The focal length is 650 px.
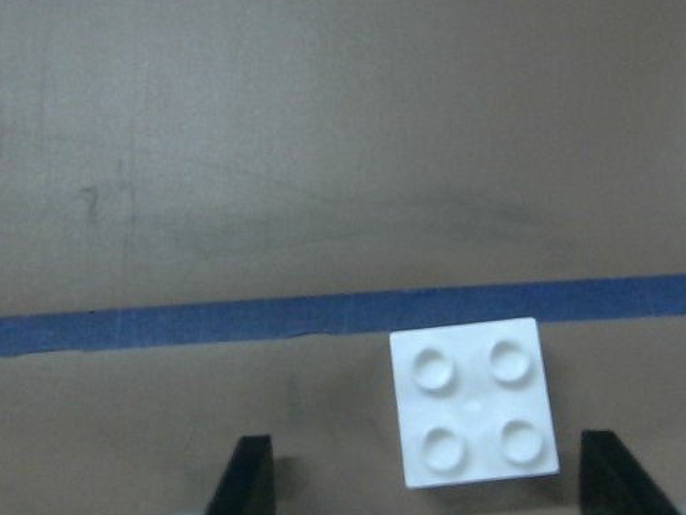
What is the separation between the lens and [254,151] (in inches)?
6.76

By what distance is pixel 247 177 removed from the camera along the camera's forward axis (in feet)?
0.559

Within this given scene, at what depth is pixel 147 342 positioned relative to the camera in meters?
0.165

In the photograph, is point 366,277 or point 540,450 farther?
point 366,277

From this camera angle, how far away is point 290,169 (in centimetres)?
17.0

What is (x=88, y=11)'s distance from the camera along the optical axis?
0.184m

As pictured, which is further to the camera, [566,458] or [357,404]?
[357,404]

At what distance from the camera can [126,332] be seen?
166mm

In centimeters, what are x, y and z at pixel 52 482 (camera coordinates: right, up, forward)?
(-6.9, -5.3, 16.1)

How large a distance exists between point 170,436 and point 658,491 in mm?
108

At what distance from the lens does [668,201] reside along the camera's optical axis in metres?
0.160

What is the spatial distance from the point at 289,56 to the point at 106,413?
10.3cm

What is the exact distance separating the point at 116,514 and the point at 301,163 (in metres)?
0.095

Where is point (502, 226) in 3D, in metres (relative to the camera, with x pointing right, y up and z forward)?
(0.040, 0.008, 0.162)

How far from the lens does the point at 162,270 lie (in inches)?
6.61

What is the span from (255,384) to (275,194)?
48 mm

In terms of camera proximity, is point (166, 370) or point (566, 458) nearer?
point (566, 458)

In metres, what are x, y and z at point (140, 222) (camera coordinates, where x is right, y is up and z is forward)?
(-0.052, 0.009, 0.171)

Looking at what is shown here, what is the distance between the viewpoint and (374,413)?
157 mm

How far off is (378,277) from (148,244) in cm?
6.0

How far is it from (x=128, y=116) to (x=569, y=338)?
128 millimetres
